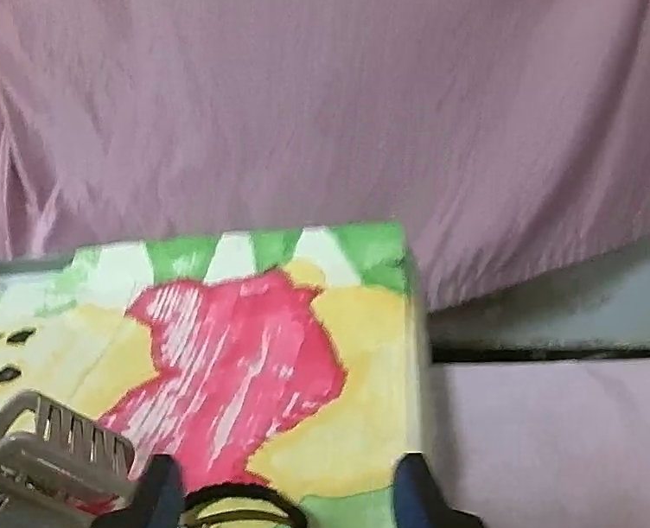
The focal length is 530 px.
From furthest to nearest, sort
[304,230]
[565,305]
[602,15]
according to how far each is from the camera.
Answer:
1. [565,305]
2. [602,15]
3. [304,230]

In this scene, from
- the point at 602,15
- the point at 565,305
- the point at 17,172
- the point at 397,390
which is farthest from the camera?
the point at 565,305

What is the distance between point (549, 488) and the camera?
0.628ft

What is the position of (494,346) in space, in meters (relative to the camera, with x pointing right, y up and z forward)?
(0.398, -0.185, 1.188)

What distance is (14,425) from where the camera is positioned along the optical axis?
6.82 inches

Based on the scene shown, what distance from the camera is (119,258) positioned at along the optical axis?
366 mm

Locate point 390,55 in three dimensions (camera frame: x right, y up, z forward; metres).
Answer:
(0.118, 0.369, 0.886)

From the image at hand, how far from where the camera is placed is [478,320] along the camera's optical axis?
1.150 m

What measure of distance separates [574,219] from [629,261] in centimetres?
26.3

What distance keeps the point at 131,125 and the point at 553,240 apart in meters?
0.823

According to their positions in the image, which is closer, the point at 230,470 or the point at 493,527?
the point at 493,527

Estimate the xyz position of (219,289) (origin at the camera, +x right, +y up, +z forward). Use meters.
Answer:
(-0.069, -0.016, 0.341)

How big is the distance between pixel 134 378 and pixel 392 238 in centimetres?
17.9

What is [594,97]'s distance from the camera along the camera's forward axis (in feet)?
2.768

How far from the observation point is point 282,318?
12.35 inches

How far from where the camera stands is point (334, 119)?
0.929 meters

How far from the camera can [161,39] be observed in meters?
0.872

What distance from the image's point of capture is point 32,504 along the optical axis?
0.538 ft

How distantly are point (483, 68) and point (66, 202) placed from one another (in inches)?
31.04

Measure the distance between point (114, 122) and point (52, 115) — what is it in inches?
4.92

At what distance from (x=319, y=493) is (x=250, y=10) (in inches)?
34.21

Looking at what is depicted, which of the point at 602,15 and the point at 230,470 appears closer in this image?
the point at 230,470

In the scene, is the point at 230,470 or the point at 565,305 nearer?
the point at 230,470
